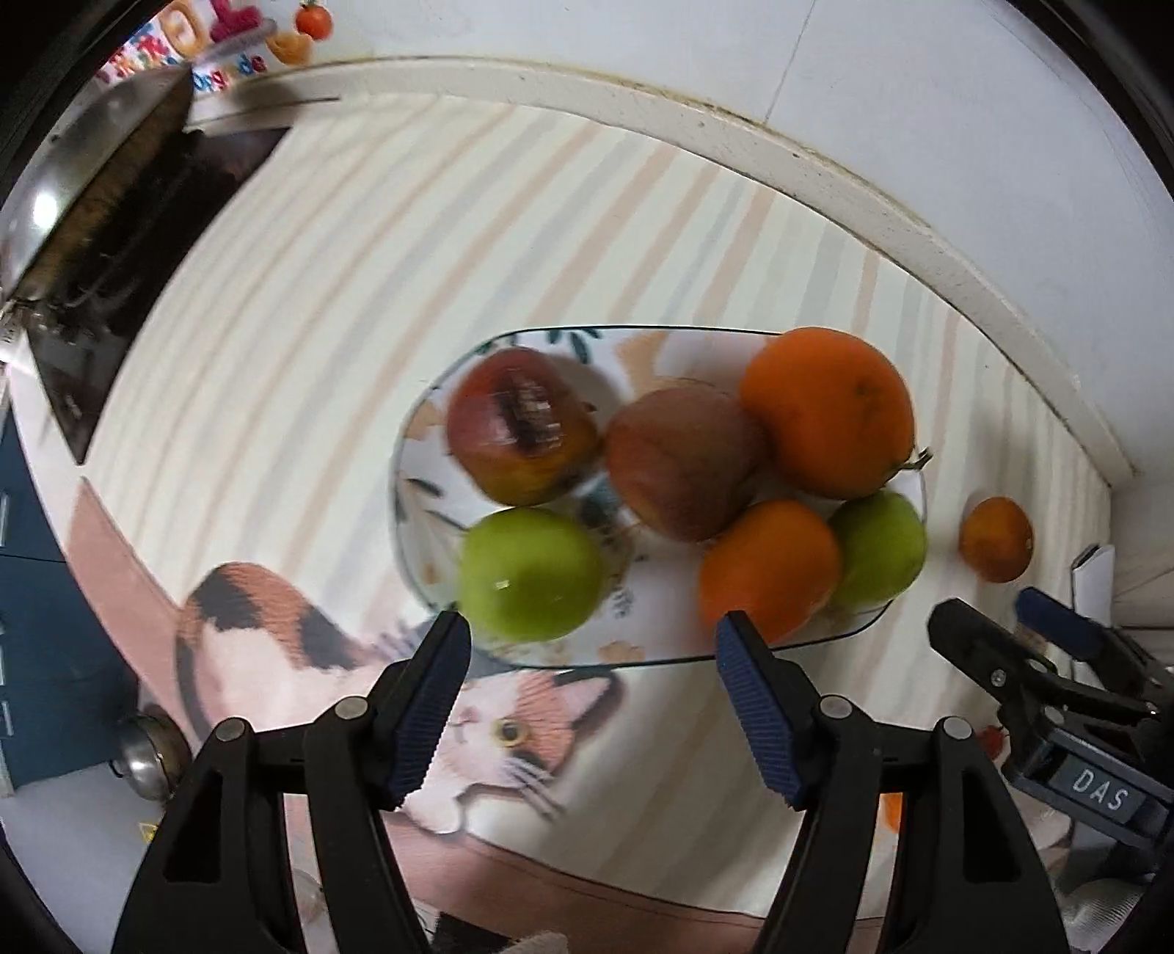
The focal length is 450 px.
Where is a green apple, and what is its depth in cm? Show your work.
Location: (532, 568)
Edge pixels: (460, 571), (605, 580)
Apparent size = sqrt((605 - 460)^2 + (580 - 571)^2) = 145 px
Physical size ≈ 5.5 cm
Depth = focal length * physical size / apparent size = 450 * 5.5 / 145 = 17.1 cm
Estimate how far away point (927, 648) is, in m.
0.21
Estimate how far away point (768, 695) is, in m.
0.07
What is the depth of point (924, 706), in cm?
20.7
